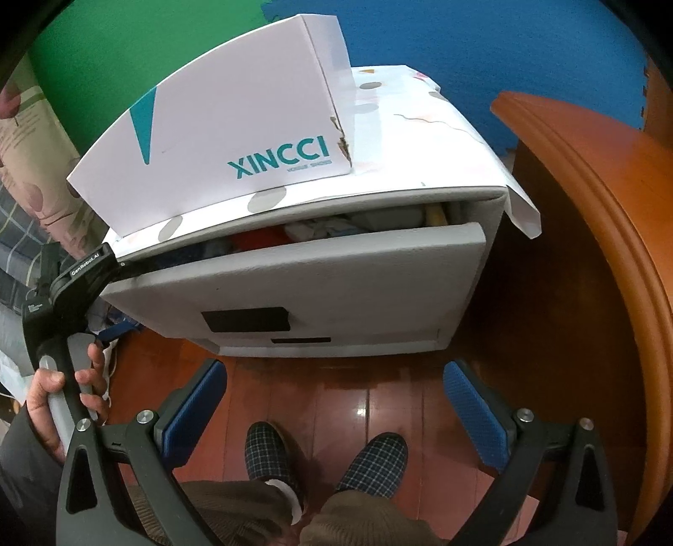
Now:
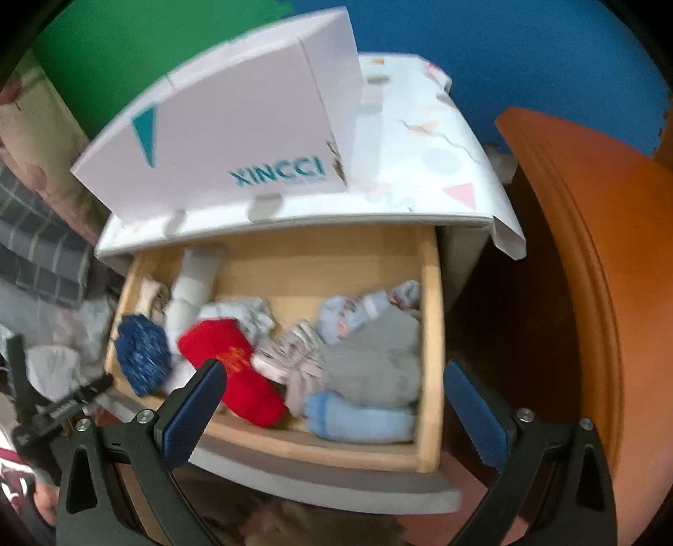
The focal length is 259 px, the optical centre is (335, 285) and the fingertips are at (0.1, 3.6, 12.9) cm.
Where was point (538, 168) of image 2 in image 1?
[543, 141]
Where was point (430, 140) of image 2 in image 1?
[429, 126]
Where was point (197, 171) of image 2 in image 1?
[194, 164]
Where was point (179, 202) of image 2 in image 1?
[176, 203]
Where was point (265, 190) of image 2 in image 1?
[266, 181]
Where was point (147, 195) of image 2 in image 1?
[143, 198]
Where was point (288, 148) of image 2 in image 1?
[290, 129]
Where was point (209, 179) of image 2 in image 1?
[207, 172]
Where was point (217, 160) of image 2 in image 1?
[215, 150]
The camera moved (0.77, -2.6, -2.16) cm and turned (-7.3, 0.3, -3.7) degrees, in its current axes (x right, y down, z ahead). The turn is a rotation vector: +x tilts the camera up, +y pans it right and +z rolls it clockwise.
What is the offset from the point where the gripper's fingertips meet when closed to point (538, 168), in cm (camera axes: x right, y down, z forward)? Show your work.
Match in image 1: (543, 141)
Lens distortion: too large to triangulate
Depth by eye ≈ 13.5 cm
Right of the camera ≈ 15.3 cm
Down from the camera ≈ -8.8 cm
Offset = (right, down, depth) − fingertips = (15.3, -8.8, 13.5) − (0.1, 3.6, 12.9) = (15.2, -12.4, 0.6) cm
Between the fingers? no
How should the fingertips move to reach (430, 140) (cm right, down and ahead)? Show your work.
Match in image 1: (429, 126)
Lens distortion: too large to triangulate
Depth by eye ≈ 17.7 cm
Right of the camera ≈ 7.7 cm
Down from the camera ≈ -11.9 cm
Offset = (right, down, depth) − fingertips = (7.7, -11.9, 17.7) − (0.1, 3.6, 12.9) = (7.6, -15.5, 4.8) cm
Between the fingers? no
